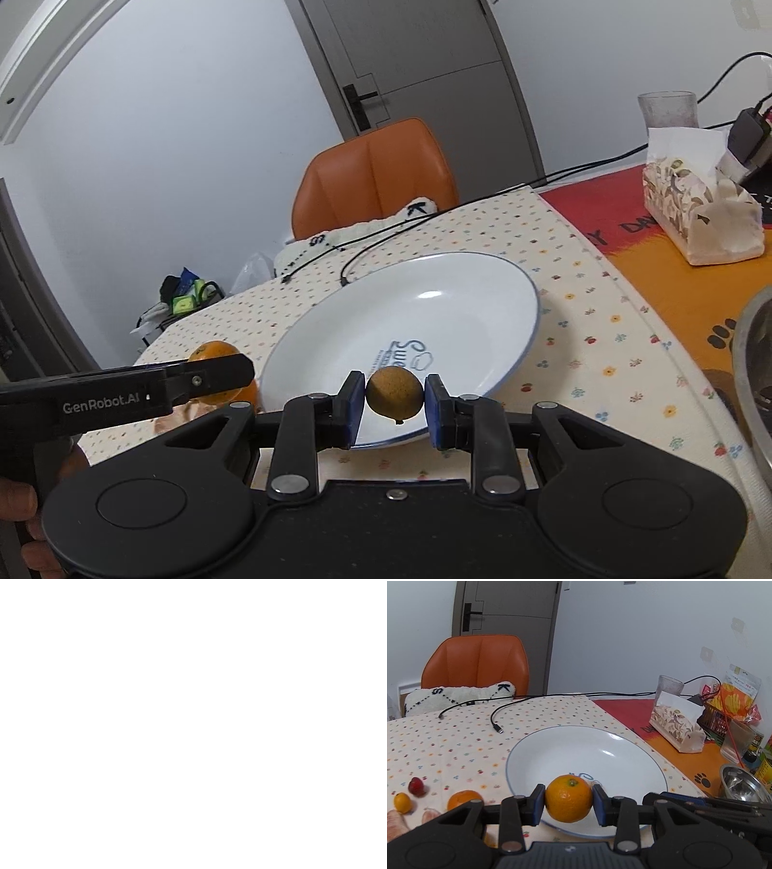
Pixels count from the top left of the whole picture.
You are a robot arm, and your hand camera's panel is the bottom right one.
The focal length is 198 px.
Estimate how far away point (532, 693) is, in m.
1.820
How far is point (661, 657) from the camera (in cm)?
80.8
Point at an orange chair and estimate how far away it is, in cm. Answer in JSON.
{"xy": [476, 663], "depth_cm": 72.9}
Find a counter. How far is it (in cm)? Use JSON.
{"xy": [439, 745], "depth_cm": 28.8}
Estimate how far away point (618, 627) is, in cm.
98.2
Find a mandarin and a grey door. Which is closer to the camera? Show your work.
Mandarin: at (568, 798), depth ~ 12.7 cm
Grey door: at (508, 618), depth ~ 132.1 cm
Comparison: 12.7 < 132.1
Closer to the camera: mandarin
